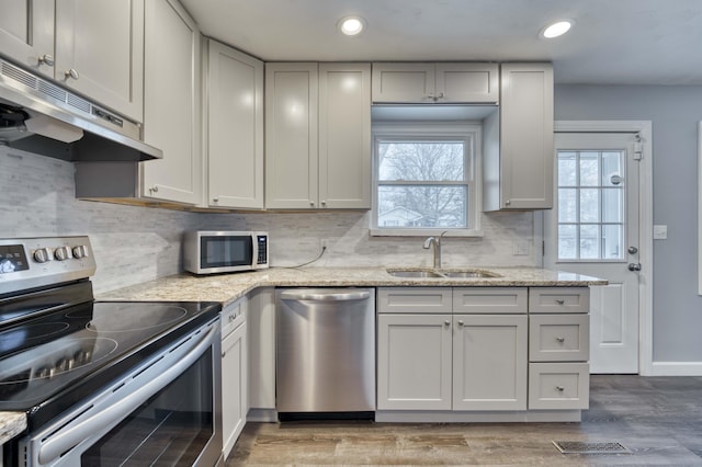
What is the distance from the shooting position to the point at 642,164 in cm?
272

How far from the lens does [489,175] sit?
2543mm

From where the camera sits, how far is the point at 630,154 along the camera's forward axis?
272cm

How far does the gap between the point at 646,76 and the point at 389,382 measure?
9.57 ft

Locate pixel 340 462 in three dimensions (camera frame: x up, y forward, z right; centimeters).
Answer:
(-116, 174, -5)

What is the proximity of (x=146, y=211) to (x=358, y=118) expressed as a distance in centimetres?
143

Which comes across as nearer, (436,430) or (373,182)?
(436,430)

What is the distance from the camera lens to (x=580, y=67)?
2430 mm

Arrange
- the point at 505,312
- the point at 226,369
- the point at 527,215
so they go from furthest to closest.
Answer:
the point at 527,215 → the point at 505,312 → the point at 226,369

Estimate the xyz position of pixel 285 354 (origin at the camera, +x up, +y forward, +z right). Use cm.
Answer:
(-71, 202, -38)

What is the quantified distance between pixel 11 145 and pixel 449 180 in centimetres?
251

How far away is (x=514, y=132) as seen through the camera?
2330 millimetres

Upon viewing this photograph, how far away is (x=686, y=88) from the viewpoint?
2.75m

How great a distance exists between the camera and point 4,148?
119 cm

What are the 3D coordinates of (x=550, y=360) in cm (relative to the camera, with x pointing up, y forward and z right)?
(-74, 202, 116)

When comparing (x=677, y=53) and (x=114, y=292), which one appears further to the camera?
(x=677, y=53)

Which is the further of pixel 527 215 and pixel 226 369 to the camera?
pixel 527 215

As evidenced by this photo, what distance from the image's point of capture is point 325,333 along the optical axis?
2008 millimetres

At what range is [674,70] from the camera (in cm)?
251

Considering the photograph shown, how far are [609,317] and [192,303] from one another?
3.03 metres

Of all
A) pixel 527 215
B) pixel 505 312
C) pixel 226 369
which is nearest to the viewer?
pixel 226 369

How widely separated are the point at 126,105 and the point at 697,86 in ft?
12.9

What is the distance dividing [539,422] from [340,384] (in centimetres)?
122
